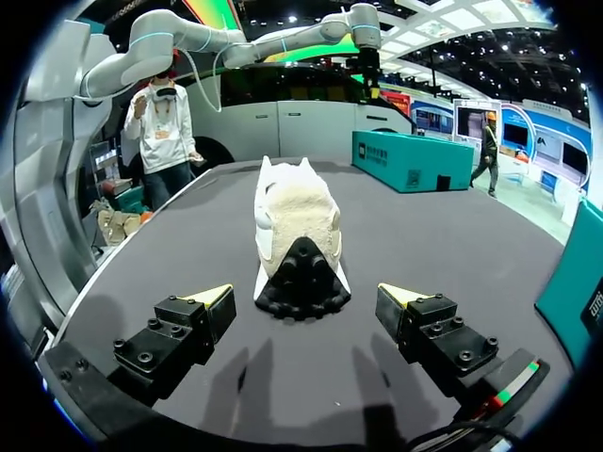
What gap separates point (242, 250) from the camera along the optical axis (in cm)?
26.6

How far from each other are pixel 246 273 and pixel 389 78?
20.917ft

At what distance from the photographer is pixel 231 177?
2.223 feet

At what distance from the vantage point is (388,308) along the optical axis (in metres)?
0.088

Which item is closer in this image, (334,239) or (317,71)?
(334,239)

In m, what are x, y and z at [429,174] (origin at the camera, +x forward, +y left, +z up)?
(0.438, -0.319, 0.109)

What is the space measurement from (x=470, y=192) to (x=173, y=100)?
1.632m

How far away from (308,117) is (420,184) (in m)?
2.284

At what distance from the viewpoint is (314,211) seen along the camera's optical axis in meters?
0.143

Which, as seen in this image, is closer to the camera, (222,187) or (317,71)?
(222,187)

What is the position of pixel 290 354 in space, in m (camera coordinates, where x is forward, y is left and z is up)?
(0.131, 0.012, -0.109)

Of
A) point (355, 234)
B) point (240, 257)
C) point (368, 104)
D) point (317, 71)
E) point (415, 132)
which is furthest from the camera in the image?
point (415, 132)

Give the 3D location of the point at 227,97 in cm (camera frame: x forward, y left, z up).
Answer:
(214.4, 102.8, 156.8)

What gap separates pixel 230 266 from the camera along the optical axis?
0.235 meters

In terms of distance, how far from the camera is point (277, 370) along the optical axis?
117 mm

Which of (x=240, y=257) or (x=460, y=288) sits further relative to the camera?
(x=240, y=257)

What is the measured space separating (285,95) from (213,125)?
1.013 meters

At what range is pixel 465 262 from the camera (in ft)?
0.668

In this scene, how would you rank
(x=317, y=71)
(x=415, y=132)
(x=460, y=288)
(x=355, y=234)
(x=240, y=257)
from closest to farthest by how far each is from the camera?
(x=460, y=288) < (x=240, y=257) < (x=355, y=234) < (x=317, y=71) < (x=415, y=132)

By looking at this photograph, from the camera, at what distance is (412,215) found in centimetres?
34.5

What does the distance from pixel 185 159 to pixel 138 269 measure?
116.6cm

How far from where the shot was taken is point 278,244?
14.3 centimetres

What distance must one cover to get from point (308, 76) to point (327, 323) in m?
2.825
